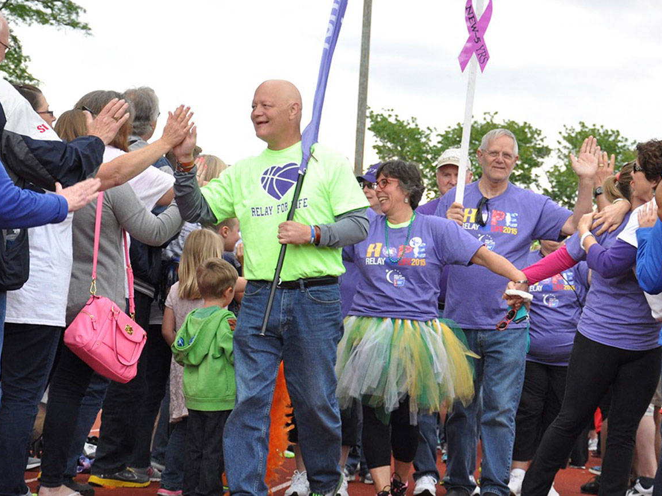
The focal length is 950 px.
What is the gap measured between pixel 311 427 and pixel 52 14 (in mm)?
23771

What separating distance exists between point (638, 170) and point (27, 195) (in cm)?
354

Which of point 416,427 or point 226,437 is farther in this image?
point 416,427

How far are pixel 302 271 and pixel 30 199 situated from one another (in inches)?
70.7

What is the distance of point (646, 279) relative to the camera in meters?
5.00

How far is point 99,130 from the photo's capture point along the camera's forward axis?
4.76 meters

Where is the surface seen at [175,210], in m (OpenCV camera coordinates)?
(-0.95, -0.23, 5.82)

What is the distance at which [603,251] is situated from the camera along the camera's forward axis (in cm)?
551

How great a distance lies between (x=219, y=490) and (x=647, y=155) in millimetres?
3171

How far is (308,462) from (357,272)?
6.18ft

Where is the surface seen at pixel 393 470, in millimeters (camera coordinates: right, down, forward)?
(490, 1731, 7409)

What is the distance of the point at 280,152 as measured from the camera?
18.1 feet

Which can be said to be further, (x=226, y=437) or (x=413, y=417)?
(x=413, y=417)

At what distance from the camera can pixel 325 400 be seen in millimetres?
5266

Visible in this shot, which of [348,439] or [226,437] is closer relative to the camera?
[226,437]

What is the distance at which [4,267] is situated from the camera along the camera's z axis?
4.25m

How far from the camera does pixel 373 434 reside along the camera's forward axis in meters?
6.20

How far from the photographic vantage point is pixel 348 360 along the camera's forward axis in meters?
6.09

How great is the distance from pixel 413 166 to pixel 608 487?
2.45 metres

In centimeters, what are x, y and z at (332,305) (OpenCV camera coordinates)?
(1, 32, 531)

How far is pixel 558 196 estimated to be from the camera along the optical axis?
43854mm
